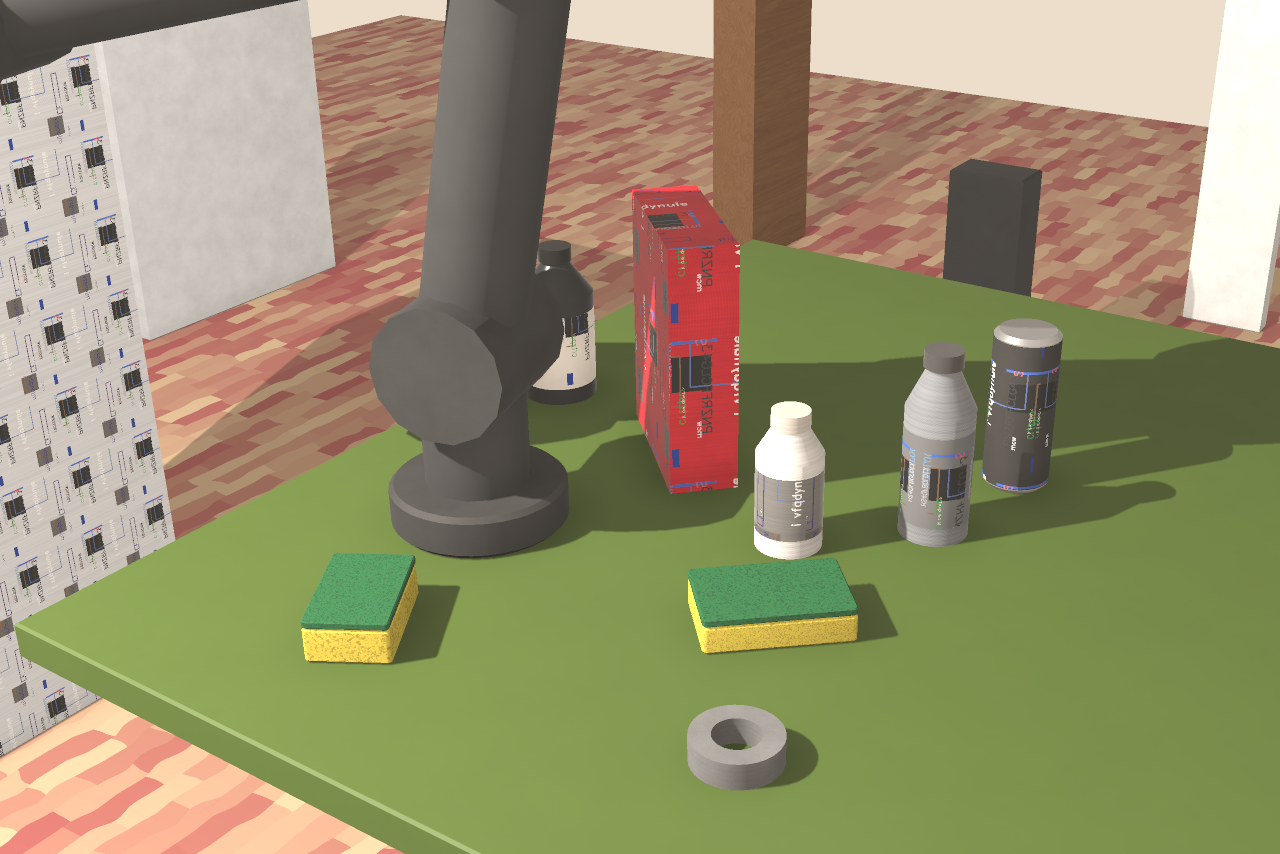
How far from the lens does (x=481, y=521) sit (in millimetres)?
1203

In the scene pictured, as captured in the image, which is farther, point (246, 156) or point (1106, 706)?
point (246, 156)

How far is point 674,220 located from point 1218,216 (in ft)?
9.054

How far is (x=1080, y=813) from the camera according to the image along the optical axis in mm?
938

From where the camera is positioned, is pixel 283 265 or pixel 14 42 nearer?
pixel 14 42

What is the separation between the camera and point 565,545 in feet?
4.046

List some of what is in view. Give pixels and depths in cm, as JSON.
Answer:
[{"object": "box", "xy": [686, 337], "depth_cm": 124.8}, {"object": "bottle", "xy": [938, 451], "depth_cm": 118.6}]

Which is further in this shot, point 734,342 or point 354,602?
point 734,342

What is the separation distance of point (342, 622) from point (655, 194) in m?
0.467

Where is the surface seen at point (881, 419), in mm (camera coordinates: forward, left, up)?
(1426, -215, 7)

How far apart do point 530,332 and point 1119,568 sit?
1.543ft

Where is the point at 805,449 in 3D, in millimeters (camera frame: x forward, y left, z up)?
(1177, -121, -17)

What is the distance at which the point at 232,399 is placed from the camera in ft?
11.490

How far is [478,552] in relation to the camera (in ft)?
3.976

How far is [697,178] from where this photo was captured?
4.922 m

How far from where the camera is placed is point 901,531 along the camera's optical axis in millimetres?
1236

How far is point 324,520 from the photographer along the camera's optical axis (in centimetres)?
127.6

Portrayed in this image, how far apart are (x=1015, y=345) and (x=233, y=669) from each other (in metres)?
0.629
